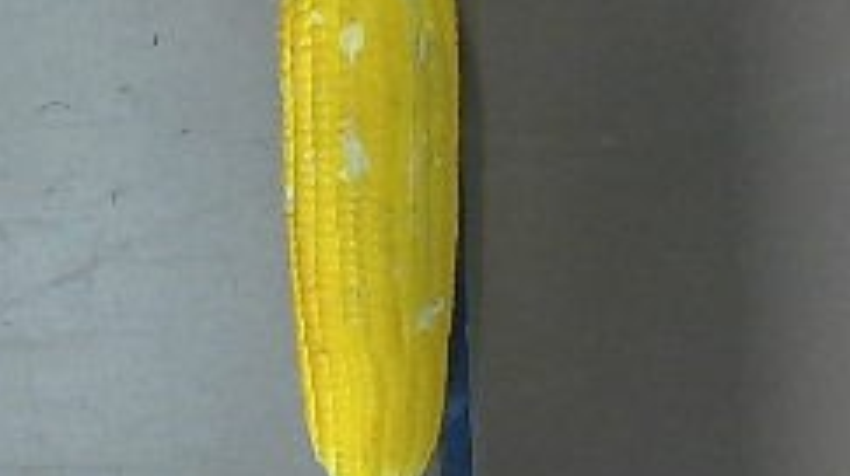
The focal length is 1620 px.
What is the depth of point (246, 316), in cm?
50.0
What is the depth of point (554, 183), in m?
0.490
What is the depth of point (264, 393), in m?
0.504
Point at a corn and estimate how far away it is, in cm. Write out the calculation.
Position in the image: (372, 36)
Opposite edges: (292, 248), (452, 248)
Apparent size = 452 - 292 = 160 px
Actual size ≈ 4.5 cm
Distance from the camera = focal length * actual size / apparent size = 1620 * 4.5 / 160 = 45.6 cm
